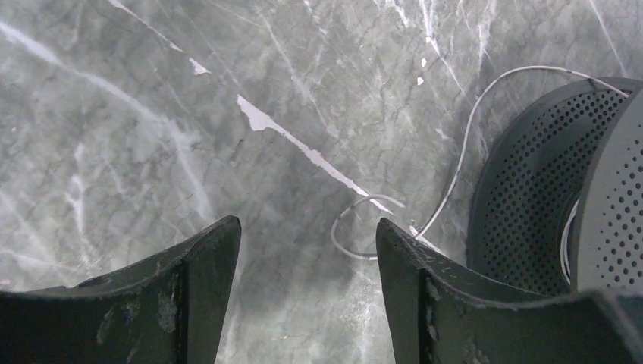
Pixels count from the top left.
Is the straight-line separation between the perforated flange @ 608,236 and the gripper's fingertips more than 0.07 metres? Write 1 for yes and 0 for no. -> 1
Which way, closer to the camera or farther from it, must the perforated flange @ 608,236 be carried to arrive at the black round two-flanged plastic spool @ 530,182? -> Farther.
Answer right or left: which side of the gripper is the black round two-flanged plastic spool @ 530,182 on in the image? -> Right.
